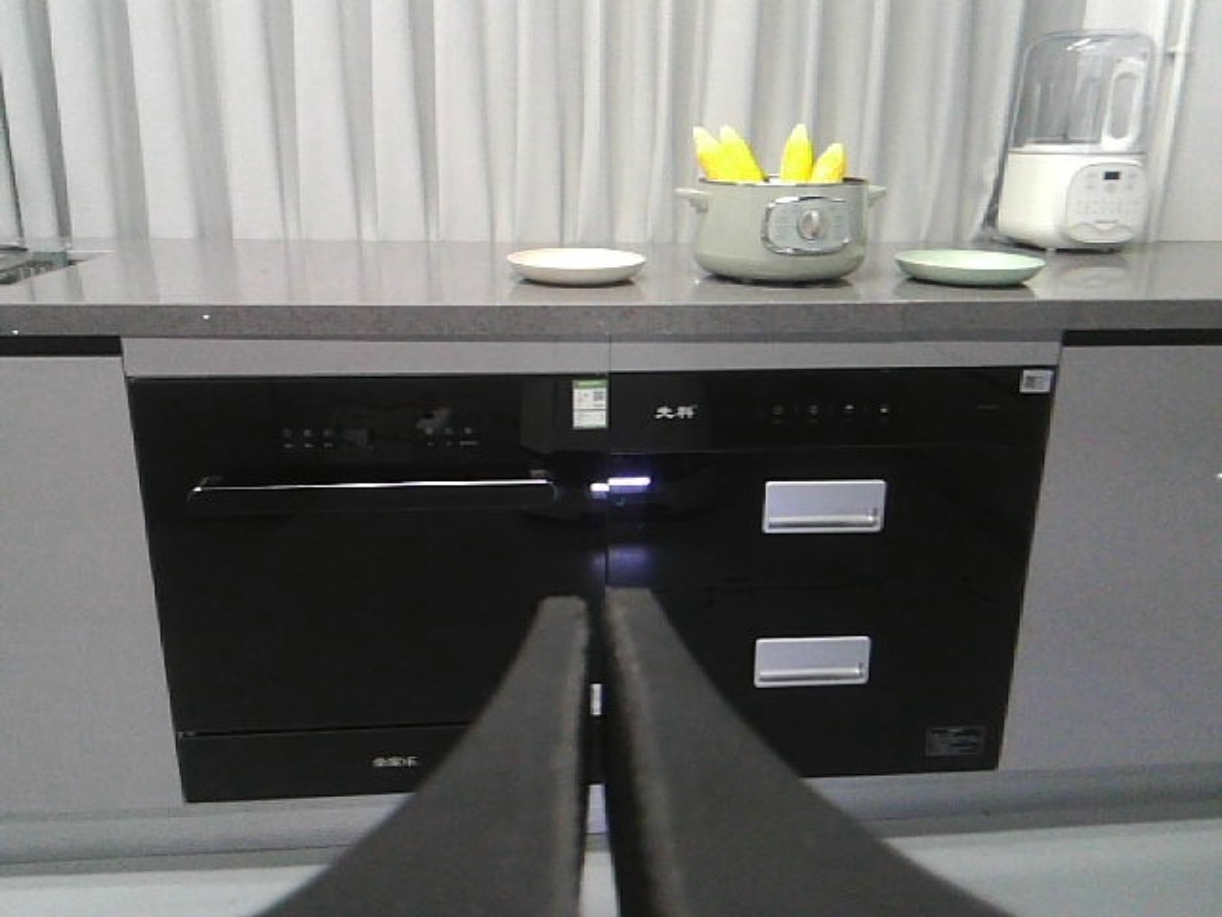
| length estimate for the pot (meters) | 0.2 |
